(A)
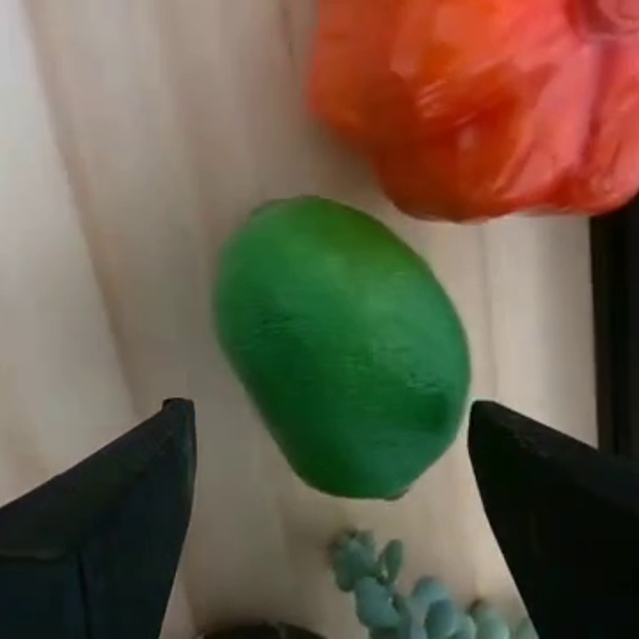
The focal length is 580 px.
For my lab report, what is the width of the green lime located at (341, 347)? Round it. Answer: The green lime located at (341, 347): about 4 cm.
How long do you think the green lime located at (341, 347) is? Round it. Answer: It's 6 cm long.
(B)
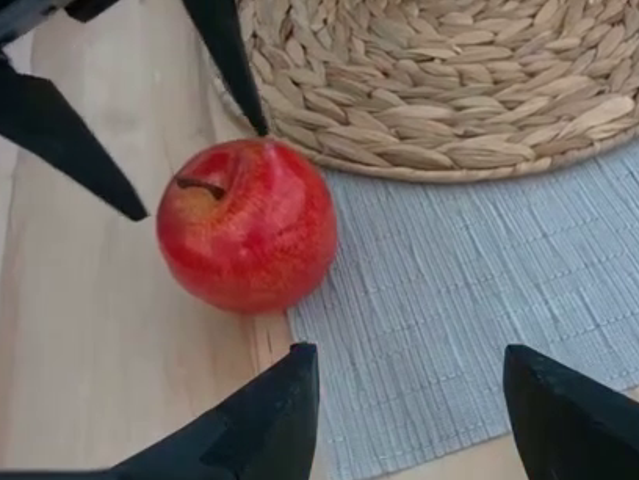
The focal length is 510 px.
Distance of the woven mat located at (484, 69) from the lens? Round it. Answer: That's 32 cm.
